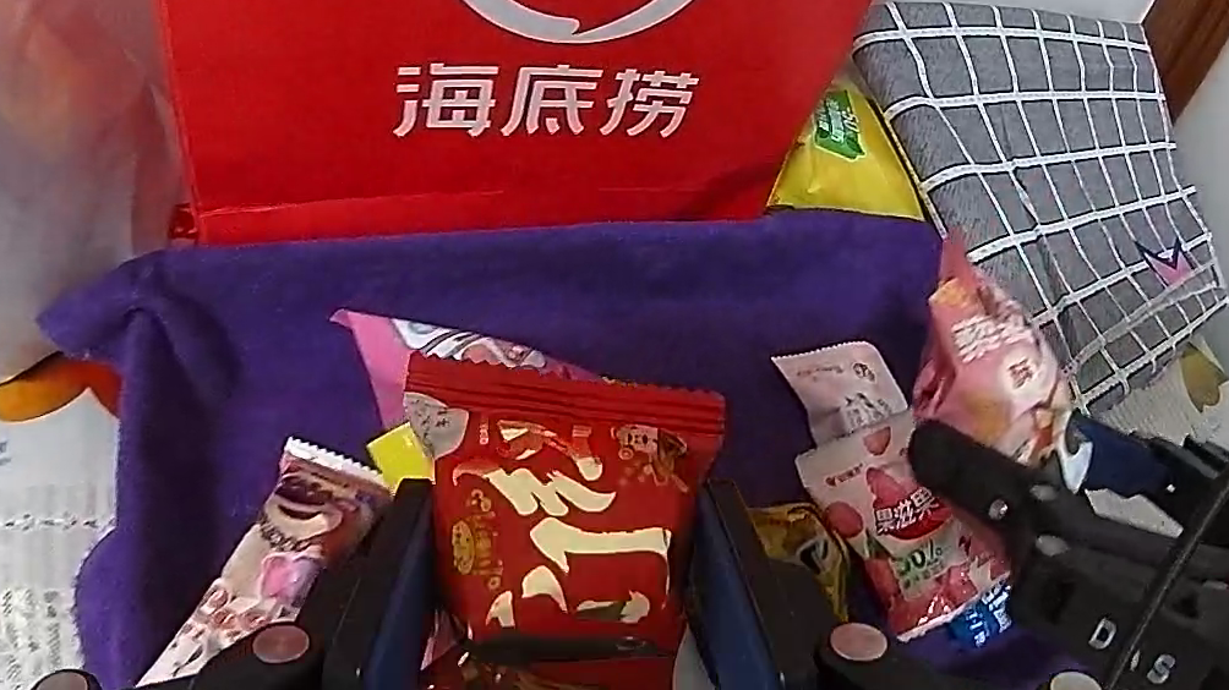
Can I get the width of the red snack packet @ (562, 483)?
3.7 centimeters

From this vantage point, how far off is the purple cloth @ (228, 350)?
22.7 centimeters

